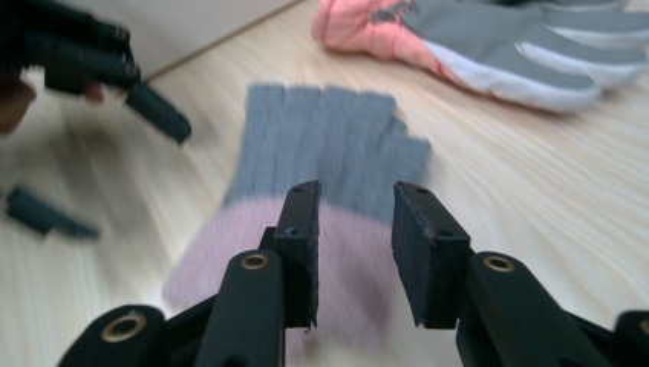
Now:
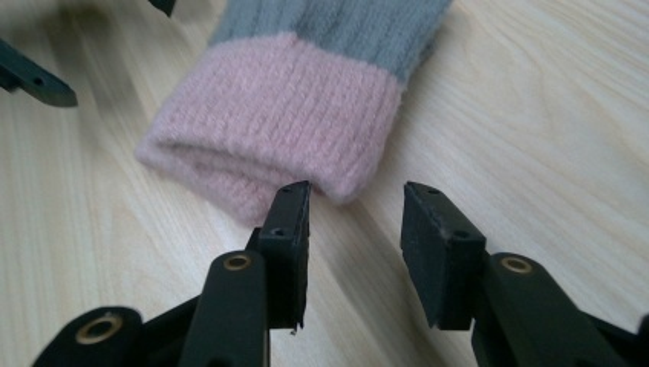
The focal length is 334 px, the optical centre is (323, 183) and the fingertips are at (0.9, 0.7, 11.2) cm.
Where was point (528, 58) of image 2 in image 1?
[491, 198]
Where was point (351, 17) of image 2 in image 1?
[354, 174]
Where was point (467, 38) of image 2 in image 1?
[444, 181]
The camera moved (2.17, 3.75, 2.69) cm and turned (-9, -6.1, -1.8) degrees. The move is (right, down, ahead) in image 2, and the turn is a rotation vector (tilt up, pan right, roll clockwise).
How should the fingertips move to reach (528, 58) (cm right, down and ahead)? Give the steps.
In image 1: (491, 198)
Lens distortion: small
Without the rotation = (491, 198) rotated by (9, 6.1, 1.8) degrees = (539, 151)
Shift in y = 151 - 58 = 93 px
Pixels from centre = 151 - 183 = -32 px
Depth = (focal length * move down - pixels from centre * move ahead) / shift = (334 * 3.75 - (-32) * 2.69) / 93 = (1252.5 - (-86.08)) / 93 = 1338.58 / 93 = 14.4 cm
Right of the camera = (x - centre x) * depth / focal length = (528 - 323) * 14.4 / 334 = 8.8 cm
Down from the camera = (y - centre y) * depth / focal length = (58 - 183) * 14.4 / 334 = -5.4 cm
From the fingertips = (right, down, depth) - fingertips = (8.8, -5.4, 14.4) - (0.9, 0.7, 11.2) = (7.9, -6.1, 3.2) cm
Between the fingers? no
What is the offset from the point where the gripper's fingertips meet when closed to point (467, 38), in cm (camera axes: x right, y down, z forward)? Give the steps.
In image 1: (444, 181)
Lens distortion: small
Without the rotation = (444, 181) rotated by (9, 6.1, 1.8) degrees = (489, 131)
Shift in y = 131 - 38 = 93 px
Pixels from centre = 131 - 183 = -52 px
Depth = (focal length * move down - pixels from centre * move ahead) / shift = (334 * 3.75 - (-52) * 2.69) / 93 = (1252.5 - (-139.88)) / 93 = 1392.38 / 93 = 15.0 cm
Right of the camera = (x - centre x) * depth / focal length = (467 - 323) * 15.0 / 334 = 6.5 cm
Down from the camera = (y - centre y) * depth / focal length = (38 - 183) * 15.0 / 334 = -6.5 cm
From the fingertips = (right, down, depth) - fingertips = (6.5, -6.5, 15.0) - (0.9, 0.7, 11.2) = (5.6, -7.2, 3.8) cm
Between the fingers? no
